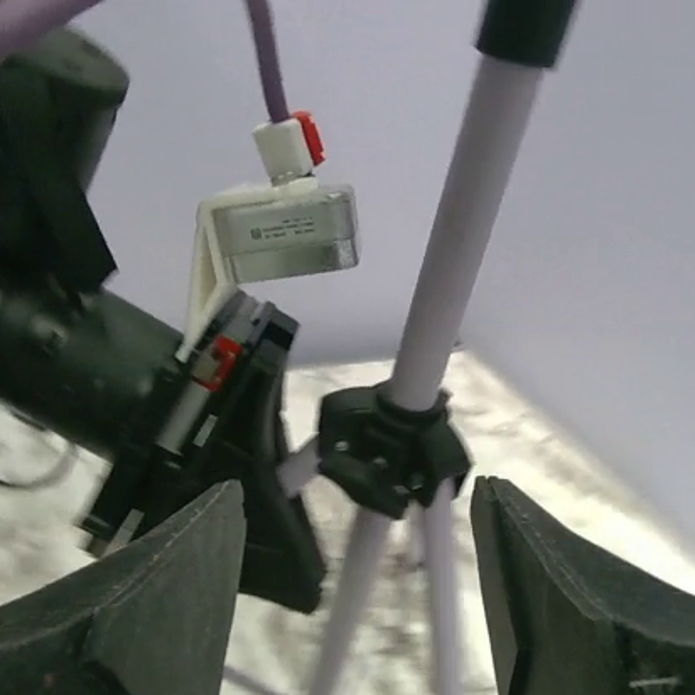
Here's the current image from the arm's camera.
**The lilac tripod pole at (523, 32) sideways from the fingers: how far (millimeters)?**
Around 43 mm right.

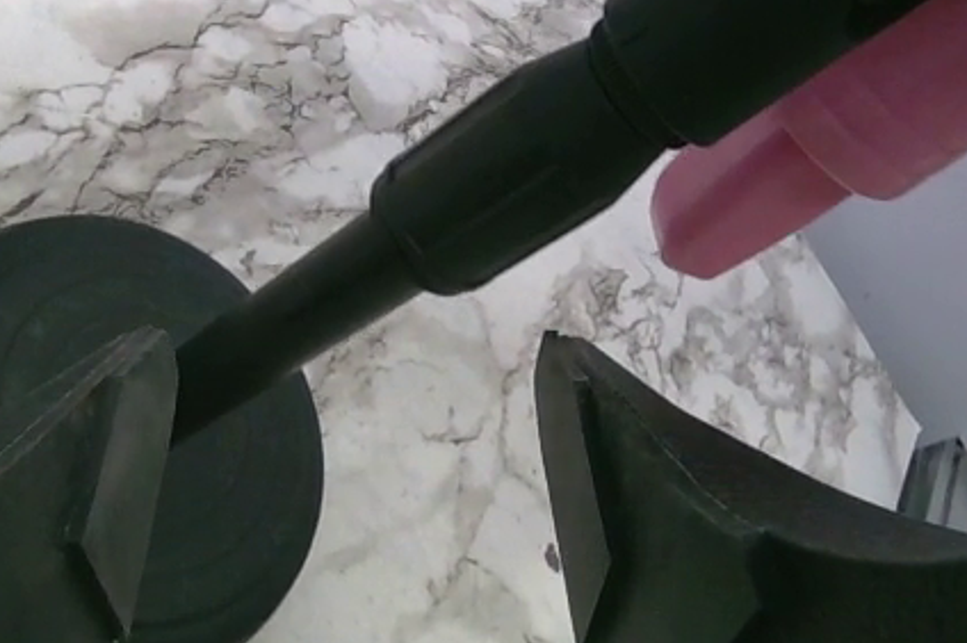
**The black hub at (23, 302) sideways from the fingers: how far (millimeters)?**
Around 75 mm left.

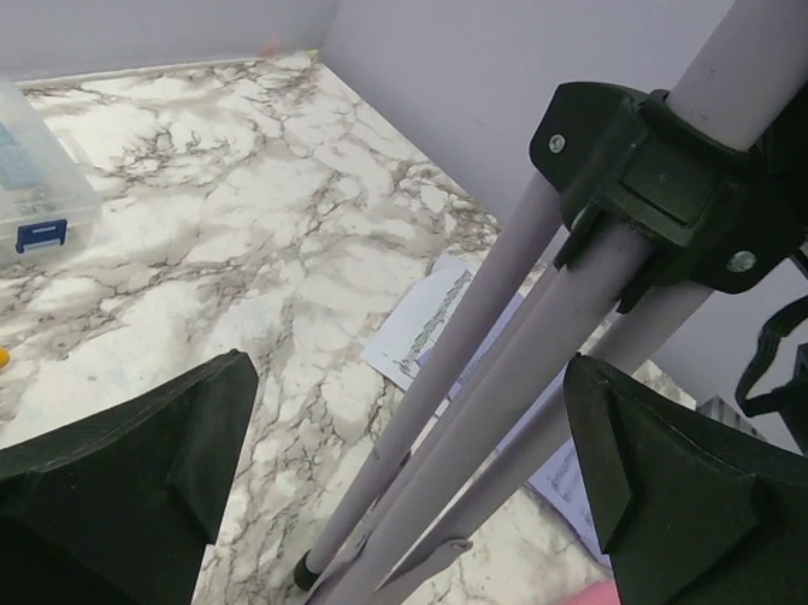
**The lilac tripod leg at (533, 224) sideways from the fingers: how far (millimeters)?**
Around 36 mm right.

